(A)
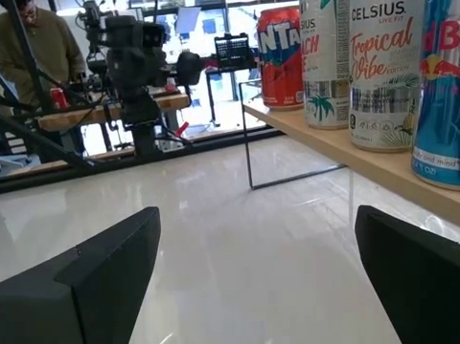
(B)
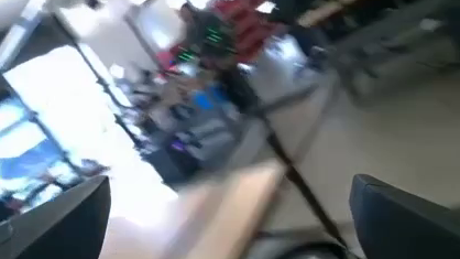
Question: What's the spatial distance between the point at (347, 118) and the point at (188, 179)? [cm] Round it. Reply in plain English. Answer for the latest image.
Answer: It's about 150 cm.

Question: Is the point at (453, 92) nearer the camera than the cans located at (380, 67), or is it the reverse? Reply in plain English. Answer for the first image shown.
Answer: The point at (453, 92), it seems.

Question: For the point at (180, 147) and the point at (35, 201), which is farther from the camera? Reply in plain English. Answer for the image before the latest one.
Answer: The point at (180, 147) is farther.

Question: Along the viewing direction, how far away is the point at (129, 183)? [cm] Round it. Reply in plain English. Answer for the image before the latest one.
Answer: Estimated at 68 cm.

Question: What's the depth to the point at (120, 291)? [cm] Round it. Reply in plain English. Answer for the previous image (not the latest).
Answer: About 8 cm.

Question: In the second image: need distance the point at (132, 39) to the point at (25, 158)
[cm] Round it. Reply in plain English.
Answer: About 170 cm.

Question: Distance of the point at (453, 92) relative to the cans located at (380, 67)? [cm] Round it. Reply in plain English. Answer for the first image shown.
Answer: That's roughly 7 cm.

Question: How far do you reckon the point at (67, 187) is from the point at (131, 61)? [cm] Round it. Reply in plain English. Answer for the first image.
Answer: 37 cm or so.

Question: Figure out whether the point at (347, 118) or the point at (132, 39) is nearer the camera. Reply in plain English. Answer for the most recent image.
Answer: The point at (347, 118), I think.

